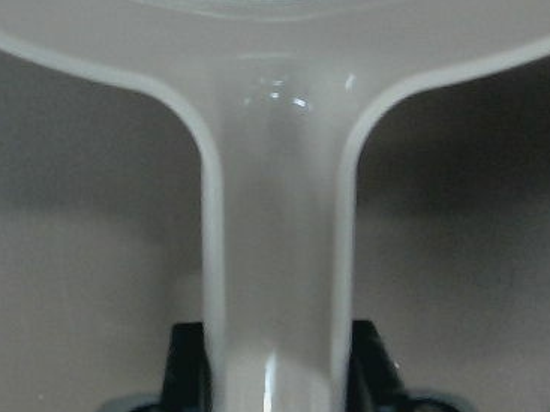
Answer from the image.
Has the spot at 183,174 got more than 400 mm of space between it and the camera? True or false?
False
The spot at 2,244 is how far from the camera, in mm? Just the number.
208
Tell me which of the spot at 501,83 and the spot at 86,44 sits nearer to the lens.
spot at 86,44
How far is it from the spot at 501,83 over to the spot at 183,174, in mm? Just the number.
93
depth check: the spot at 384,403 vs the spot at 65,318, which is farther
spot at 65,318
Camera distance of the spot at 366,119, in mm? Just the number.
141
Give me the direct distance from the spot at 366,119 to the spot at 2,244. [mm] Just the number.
124
